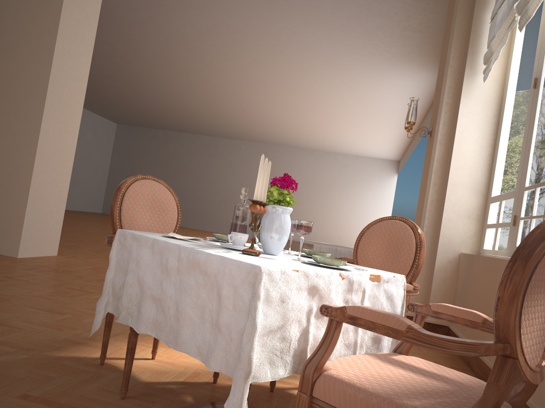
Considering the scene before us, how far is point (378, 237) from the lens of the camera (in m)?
2.44

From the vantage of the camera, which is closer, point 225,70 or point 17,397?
point 17,397

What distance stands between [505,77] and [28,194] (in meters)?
4.80

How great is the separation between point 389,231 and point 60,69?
169 inches

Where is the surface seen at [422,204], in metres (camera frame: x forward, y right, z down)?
(4.61, 1.46, -0.05)

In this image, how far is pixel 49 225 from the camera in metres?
5.34

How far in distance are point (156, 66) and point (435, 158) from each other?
846 centimetres

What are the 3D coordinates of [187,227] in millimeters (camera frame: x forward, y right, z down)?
(19978, -3593, 737)

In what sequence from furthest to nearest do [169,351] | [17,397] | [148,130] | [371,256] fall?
1. [148,130]
2. [169,351]
3. [371,256]
4. [17,397]

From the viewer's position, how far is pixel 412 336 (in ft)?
3.49

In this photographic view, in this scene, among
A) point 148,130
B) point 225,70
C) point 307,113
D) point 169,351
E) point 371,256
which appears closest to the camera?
point 371,256

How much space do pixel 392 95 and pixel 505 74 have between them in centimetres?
639

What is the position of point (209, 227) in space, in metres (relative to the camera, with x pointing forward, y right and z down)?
(19.81, -2.63, 0.75)

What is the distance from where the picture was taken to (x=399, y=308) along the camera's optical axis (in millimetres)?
1735

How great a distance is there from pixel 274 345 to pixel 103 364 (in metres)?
1.30

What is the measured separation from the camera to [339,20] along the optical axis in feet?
23.6

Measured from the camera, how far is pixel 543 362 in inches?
45.1

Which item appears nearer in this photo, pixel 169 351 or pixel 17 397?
pixel 17 397

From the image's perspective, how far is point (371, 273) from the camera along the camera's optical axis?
1.59 m

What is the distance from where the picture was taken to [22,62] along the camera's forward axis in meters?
5.04

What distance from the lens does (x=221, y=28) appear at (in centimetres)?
823

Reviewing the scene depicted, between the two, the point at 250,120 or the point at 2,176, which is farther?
the point at 250,120

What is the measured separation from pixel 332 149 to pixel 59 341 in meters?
16.6
